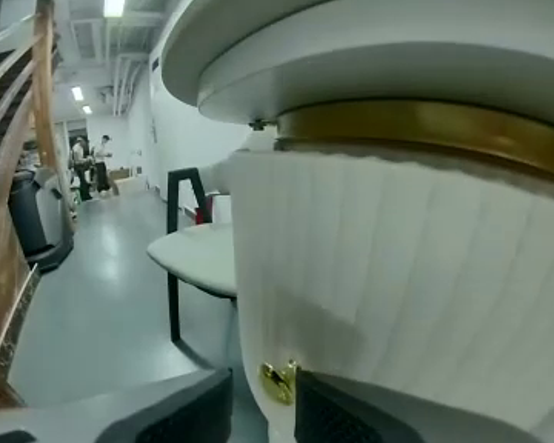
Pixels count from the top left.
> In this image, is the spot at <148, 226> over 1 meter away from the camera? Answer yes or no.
Yes.
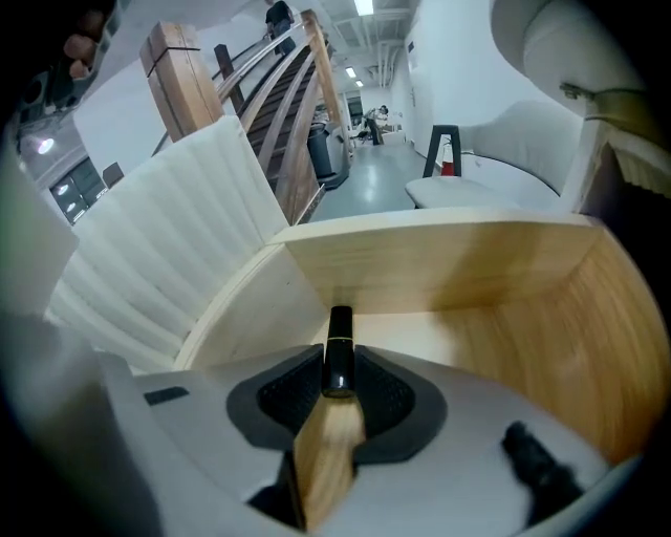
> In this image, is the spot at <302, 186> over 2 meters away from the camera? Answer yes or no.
No.
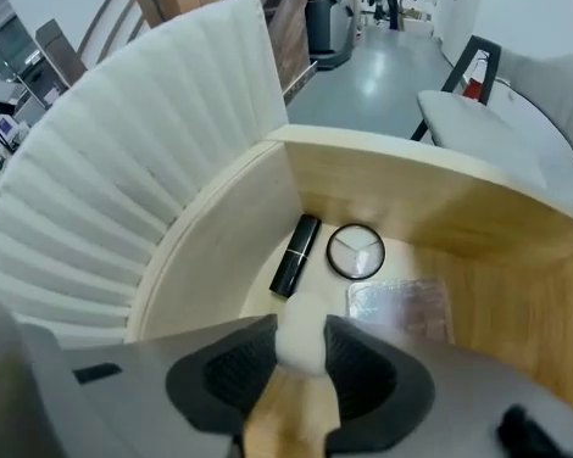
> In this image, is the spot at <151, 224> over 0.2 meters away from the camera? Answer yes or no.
No.
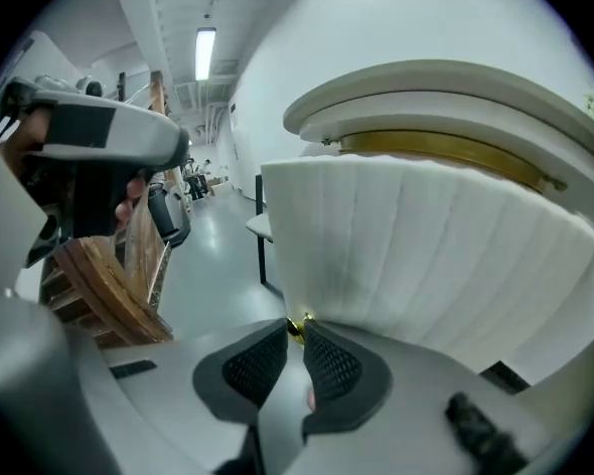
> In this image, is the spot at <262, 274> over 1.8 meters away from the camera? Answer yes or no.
No.
